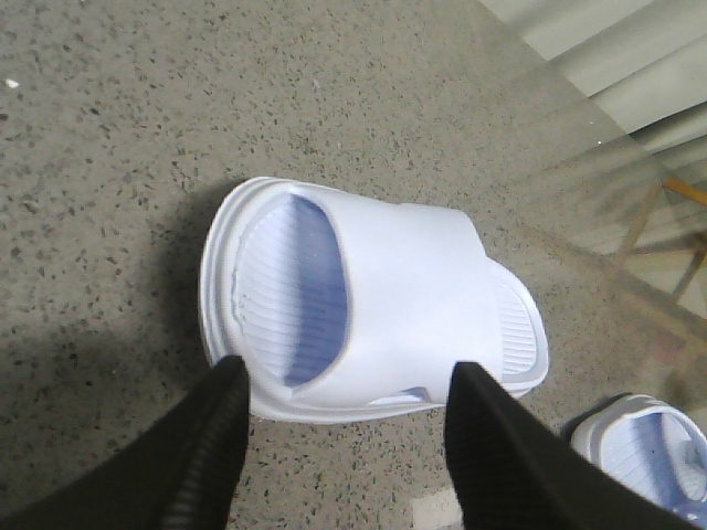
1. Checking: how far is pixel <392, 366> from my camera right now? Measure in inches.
7.9 inches.
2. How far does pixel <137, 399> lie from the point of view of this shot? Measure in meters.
0.171 meters.
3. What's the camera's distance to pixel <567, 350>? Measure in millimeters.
429 millimeters.
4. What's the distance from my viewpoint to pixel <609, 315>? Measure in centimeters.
52.5 centimeters.
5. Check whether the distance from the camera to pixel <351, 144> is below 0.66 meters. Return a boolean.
True
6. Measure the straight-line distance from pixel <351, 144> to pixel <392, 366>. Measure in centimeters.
14.0 centimeters.
